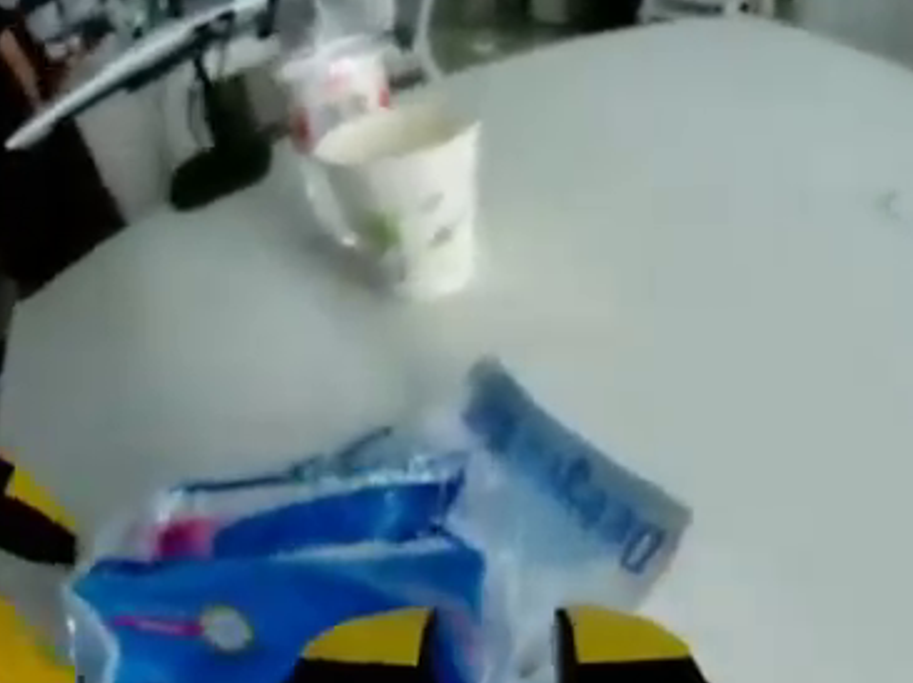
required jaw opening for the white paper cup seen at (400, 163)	6 centimeters
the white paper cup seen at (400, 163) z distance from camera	20 centimeters
